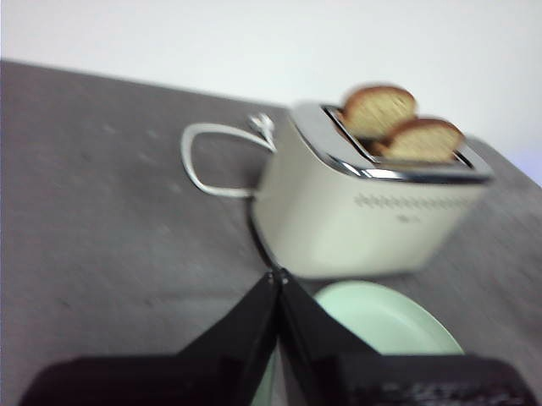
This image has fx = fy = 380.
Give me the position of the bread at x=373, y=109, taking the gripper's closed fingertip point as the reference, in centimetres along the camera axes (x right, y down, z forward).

[11.2, -13.6, 31.4]

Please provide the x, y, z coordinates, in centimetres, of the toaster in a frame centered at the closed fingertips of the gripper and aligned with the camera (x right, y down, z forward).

[6.4, -1.9, 25.6]

